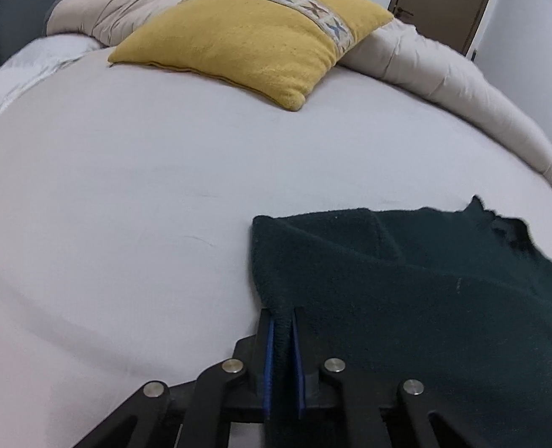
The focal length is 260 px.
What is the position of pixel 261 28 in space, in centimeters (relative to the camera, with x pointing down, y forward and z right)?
(-26.9, 27.7, -2.1)

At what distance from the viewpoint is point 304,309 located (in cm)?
11.0

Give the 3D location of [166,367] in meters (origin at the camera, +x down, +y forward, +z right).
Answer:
(0.061, 0.092, -0.048)

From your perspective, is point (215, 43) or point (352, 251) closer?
point (352, 251)

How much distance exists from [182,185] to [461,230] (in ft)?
0.728

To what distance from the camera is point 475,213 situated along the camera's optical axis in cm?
19.9

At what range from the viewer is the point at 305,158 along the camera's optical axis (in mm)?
213

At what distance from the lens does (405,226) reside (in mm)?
166

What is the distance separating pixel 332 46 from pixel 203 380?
16.26 inches

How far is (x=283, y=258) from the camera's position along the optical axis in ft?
0.429

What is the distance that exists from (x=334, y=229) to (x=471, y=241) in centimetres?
13.1

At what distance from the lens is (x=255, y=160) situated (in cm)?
19.9

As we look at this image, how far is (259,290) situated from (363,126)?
254 mm

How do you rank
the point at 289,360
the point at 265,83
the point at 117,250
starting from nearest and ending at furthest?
the point at 289,360 → the point at 117,250 → the point at 265,83

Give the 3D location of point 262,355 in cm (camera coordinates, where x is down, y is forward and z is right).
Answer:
(4.5, 8.0, -0.5)

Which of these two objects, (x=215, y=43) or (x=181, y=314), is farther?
(x=215, y=43)

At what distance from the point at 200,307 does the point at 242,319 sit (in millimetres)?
21

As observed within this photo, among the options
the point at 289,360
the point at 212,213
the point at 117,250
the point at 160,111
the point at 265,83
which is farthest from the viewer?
the point at 265,83

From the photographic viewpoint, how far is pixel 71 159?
0.169 m

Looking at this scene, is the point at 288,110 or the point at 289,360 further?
the point at 288,110

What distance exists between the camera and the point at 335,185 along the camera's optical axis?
197 mm

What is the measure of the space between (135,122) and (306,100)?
0.209 meters

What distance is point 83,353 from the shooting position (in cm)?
8.4
